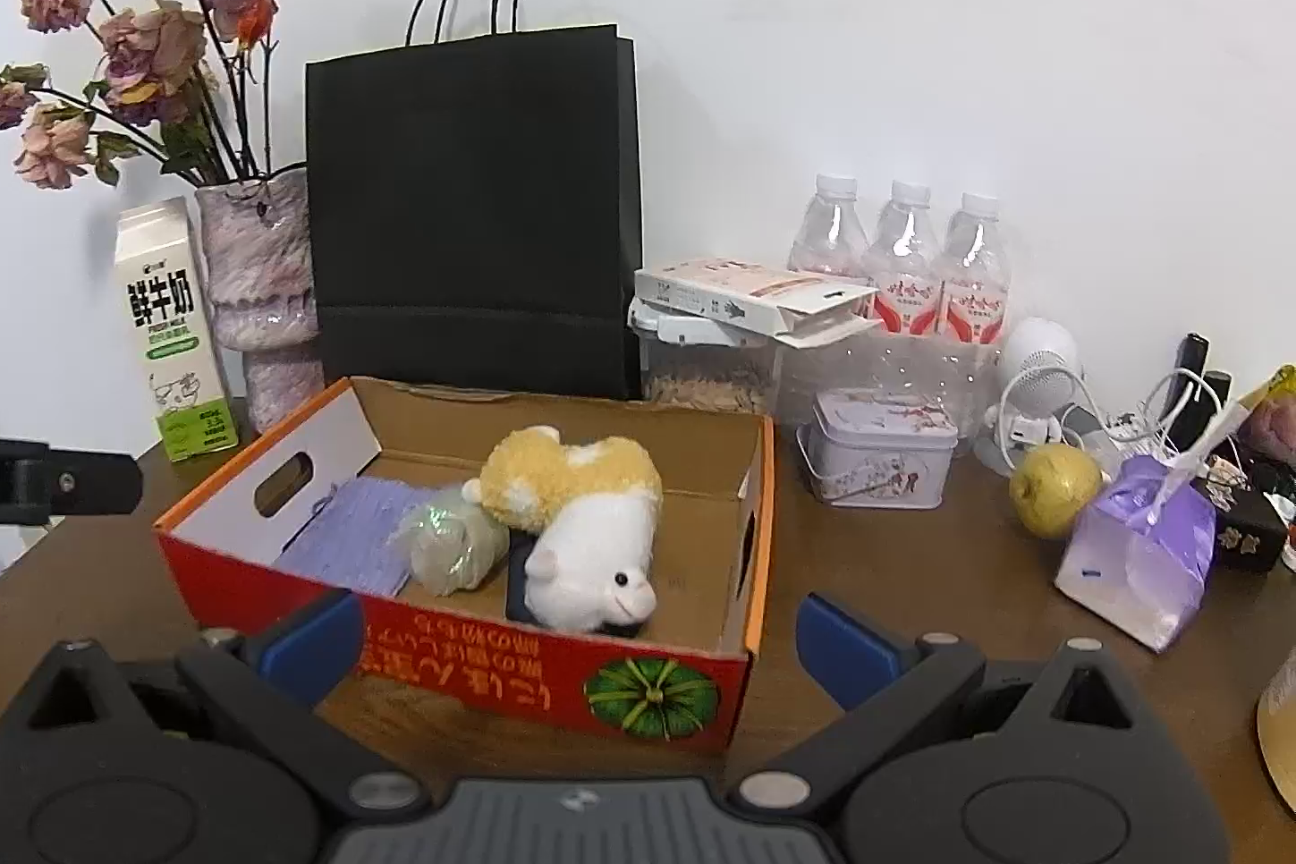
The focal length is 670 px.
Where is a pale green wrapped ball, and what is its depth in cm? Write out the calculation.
Position in the image: (452, 541)
Edges: (412, 580), (483, 509)
Size in pixels = √((483 - 412)² + (580 - 509)²) = 100 px
True size ≈ 5.8 cm
Depth = focal length × true size / size in pixels = 670 × 5.8 / 100 = 38.9 cm
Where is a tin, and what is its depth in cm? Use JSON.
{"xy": [881, 452], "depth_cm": 43.3}
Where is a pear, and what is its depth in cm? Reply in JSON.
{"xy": [1055, 492], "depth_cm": 37.1}
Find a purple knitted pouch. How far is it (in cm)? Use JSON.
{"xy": [353, 532], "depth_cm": 41.8}
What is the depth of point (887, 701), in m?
0.070
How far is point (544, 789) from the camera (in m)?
0.056
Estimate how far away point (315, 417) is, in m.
0.464
